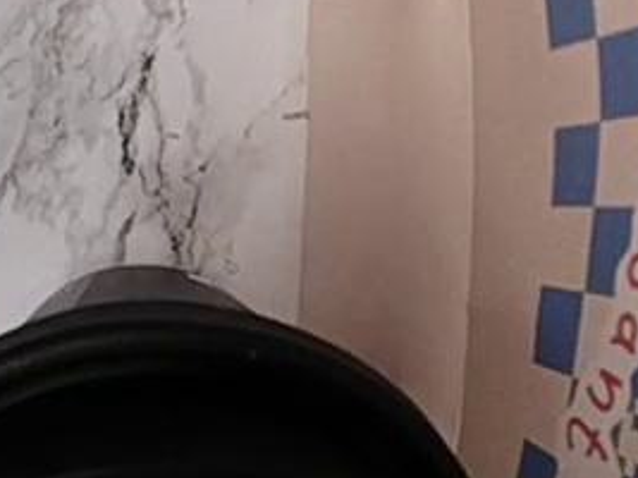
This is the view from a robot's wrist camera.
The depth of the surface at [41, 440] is eight centimetres.
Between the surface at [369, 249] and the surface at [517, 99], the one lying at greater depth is the surface at [369, 249].
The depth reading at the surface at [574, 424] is eleven centimetres.
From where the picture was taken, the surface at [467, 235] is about fourteen centimetres away.
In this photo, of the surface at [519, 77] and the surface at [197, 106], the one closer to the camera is the surface at [519, 77].
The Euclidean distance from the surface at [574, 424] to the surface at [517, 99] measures five centimetres.
